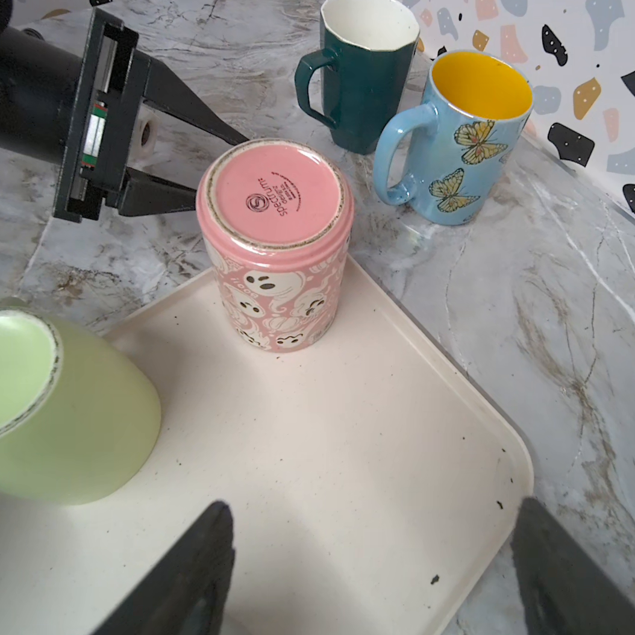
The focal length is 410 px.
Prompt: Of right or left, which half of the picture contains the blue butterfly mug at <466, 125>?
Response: Right.

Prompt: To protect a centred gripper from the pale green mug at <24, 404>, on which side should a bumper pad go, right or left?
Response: Left.

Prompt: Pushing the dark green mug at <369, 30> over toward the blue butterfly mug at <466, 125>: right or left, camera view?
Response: Right.

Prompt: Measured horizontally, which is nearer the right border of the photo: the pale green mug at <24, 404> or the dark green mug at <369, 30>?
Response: The dark green mug.

